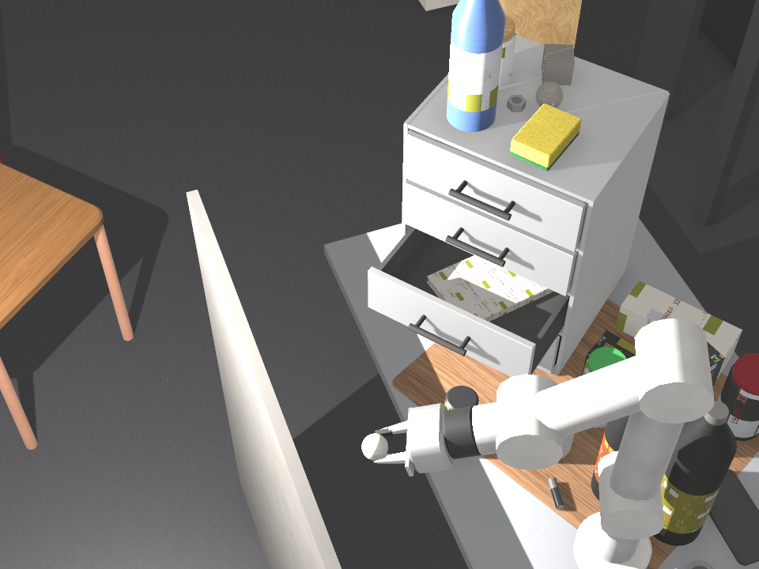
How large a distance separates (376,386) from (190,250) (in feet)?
2.275

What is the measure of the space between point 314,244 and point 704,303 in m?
1.075

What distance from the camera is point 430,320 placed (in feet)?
6.055

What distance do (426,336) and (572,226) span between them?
301 millimetres

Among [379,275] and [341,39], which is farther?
[341,39]

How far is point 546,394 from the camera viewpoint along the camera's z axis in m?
1.471

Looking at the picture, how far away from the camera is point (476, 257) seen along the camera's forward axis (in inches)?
77.57

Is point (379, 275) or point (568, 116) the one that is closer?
point (568, 116)

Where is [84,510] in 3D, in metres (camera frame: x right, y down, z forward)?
(-0.687, 0.525, 2.647)

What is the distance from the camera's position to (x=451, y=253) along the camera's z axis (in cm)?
199.7

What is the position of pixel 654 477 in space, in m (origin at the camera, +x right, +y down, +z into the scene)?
(0.366, 0.257, 1.514)

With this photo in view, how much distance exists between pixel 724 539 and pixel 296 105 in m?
2.185

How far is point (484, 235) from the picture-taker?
71.15 inches

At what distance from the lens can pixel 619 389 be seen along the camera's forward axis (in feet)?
4.569

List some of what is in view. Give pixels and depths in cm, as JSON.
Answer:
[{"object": "battery", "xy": [556, 493], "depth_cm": 180.4}, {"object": "ball", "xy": [549, 94], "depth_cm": 173.8}]

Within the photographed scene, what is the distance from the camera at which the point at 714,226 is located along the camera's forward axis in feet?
10.582

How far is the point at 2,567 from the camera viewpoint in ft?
8.379
